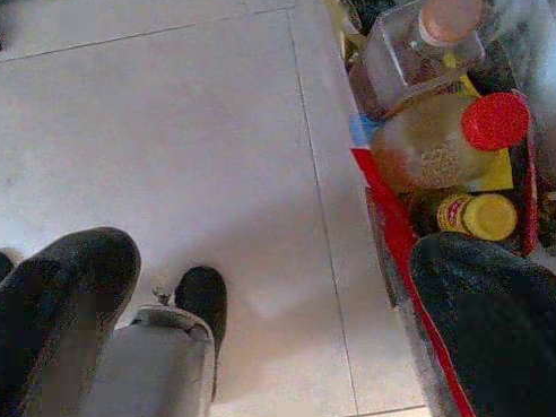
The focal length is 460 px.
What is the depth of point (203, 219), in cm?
64.4
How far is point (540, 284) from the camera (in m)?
0.070
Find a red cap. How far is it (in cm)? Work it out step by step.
Position in the image: (495, 123)
Opposite edges: (488, 94), (502, 147)
Size in pixels = sqrt((502 - 488)^2 + (147 - 94)^2) = 55 px
Physical size: about 3.8 cm
Distance = focal length * physical size / size in pixels = 460 * 3.8 / 55 = 31.8 cm
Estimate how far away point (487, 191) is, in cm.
36.8
